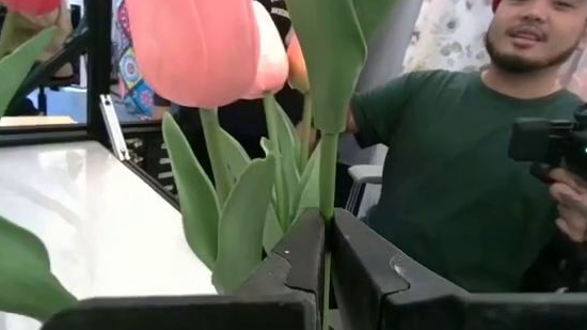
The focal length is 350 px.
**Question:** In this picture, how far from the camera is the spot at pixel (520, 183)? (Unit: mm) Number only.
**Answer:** 666

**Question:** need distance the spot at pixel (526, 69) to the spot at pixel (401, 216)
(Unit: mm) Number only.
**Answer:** 399

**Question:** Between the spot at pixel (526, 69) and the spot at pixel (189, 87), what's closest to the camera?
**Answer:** spot at pixel (189, 87)

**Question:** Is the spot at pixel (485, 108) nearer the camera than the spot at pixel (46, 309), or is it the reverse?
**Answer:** spot at pixel (46, 309)

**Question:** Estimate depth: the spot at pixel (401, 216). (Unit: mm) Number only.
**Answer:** 808

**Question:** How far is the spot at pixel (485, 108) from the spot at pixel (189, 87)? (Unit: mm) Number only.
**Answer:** 787

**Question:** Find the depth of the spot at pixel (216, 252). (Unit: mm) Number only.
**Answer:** 124

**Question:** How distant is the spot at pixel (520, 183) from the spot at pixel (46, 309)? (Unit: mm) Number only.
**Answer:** 769

